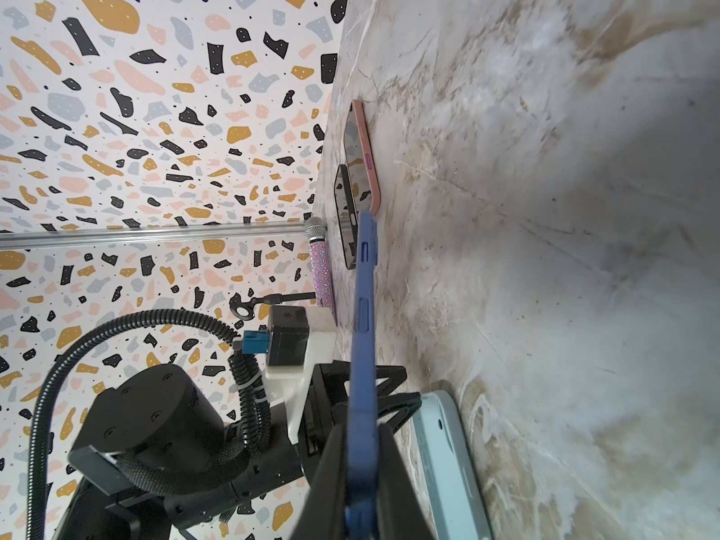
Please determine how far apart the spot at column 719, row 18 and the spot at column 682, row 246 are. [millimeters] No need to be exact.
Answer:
Around 61 millimeters.
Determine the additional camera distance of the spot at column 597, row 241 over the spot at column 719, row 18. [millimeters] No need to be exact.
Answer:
The spot at column 597, row 241 sits 37 millimeters further back.
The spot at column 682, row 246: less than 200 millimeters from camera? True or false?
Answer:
true
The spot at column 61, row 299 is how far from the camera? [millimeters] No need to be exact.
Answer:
Around 823 millimeters.
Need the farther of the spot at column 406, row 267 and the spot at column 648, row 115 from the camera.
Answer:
That's the spot at column 406, row 267.
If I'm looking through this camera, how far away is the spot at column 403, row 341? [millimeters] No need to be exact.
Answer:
The depth is 318 millimeters.
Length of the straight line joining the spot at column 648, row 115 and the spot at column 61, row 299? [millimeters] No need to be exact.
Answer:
roughly 1163 millimeters
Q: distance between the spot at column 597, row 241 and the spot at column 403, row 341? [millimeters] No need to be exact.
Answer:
That's roughly 218 millimeters.
